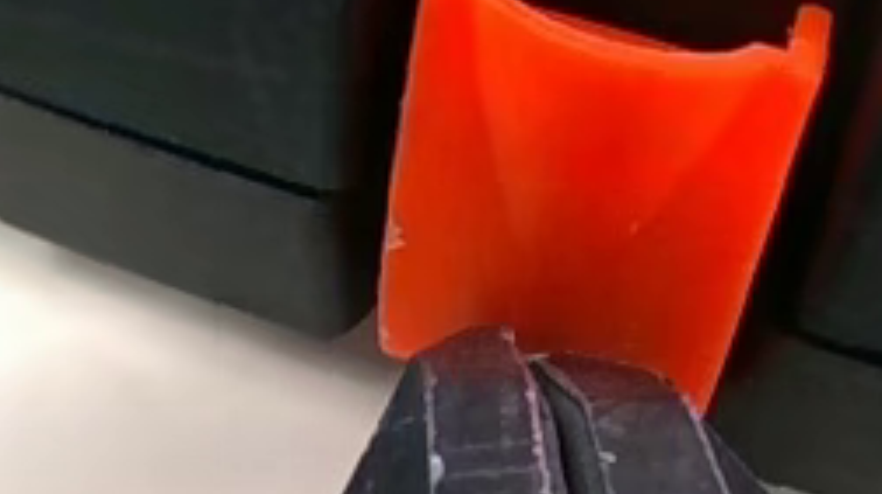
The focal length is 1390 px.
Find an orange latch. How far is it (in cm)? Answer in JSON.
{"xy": [589, 176], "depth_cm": 8.3}
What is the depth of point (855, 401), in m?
0.102
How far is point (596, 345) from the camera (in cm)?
9.2
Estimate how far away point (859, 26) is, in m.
0.086
